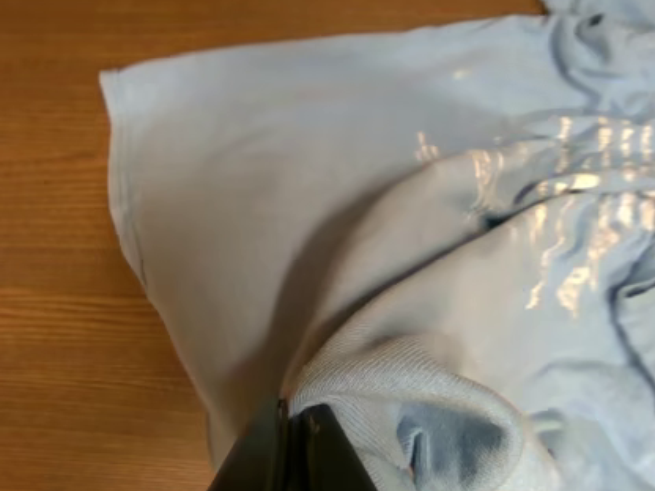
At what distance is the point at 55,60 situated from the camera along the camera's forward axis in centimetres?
41.8

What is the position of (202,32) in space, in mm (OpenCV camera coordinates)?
(-108, -183, 431)

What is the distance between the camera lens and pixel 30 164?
413 millimetres

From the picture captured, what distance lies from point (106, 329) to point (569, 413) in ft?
1.259

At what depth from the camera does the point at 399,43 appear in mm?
437

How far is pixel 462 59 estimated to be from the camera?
1.445 feet

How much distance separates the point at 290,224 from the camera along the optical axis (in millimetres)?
406

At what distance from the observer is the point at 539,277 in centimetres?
41.5

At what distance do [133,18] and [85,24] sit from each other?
4.0cm

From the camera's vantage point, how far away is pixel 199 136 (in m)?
0.415

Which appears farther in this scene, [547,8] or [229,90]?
[547,8]

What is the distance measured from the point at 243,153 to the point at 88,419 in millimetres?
253

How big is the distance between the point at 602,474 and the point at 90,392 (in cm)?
42.4

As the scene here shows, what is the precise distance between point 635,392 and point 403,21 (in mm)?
366

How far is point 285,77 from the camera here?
425 millimetres

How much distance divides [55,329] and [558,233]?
41.5 centimetres

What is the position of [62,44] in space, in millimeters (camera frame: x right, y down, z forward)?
(-226, -171, 419)

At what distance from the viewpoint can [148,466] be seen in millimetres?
414

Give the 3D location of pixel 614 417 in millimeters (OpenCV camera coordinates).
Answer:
(233, 140, 427)

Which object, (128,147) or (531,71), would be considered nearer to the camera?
(128,147)

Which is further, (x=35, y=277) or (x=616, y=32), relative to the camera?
(x=616, y=32)
